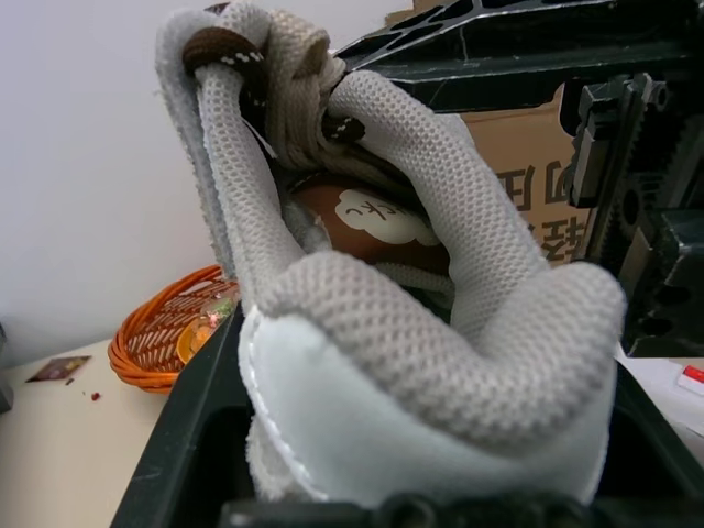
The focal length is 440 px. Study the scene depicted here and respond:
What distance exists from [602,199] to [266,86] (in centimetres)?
7.7

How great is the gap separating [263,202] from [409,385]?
0.032 metres

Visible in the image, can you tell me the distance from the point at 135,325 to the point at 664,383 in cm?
51.3

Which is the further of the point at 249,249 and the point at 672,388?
the point at 672,388

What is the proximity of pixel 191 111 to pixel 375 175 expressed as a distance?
0.033m

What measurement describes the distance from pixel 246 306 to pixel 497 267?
0.122 ft

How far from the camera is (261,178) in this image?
0.065m

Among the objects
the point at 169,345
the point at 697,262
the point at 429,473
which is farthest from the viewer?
the point at 169,345

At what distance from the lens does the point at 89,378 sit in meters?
0.501

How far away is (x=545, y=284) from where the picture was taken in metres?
0.060

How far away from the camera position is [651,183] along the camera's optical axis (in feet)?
0.276

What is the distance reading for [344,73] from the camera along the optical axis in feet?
0.248

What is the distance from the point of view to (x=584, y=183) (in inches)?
3.89

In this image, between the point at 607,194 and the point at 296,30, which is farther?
the point at 607,194

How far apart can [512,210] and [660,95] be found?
3.9 cm

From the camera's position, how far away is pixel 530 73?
2.97 inches

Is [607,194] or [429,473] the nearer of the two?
[429,473]

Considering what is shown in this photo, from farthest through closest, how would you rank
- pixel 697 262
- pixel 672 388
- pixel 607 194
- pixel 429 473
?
pixel 672 388 → pixel 607 194 → pixel 697 262 → pixel 429 473

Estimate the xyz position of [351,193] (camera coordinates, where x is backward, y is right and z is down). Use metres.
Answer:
(-0.082, 0.000, -0.013)

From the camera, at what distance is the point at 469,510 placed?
5.0 centimetres

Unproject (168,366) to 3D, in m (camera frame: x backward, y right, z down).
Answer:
(-0.457, -0.193, 0.109)

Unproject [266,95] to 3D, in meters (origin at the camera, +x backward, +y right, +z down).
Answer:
(-0.073, -0.014, -0.029)

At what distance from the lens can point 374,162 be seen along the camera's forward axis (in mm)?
79
